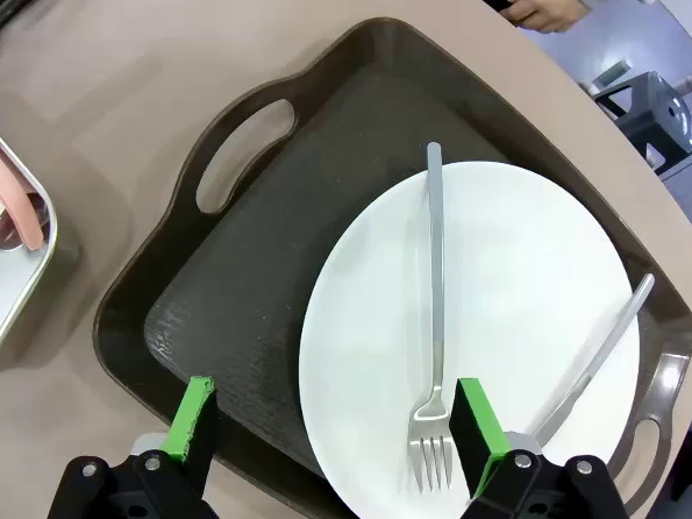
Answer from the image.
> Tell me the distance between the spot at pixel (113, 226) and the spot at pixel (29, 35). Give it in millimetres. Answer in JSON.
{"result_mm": 190}
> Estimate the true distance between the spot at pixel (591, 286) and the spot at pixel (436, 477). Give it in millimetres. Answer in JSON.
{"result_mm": 172}
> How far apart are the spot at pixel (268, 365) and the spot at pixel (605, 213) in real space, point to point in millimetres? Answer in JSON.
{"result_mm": 267}
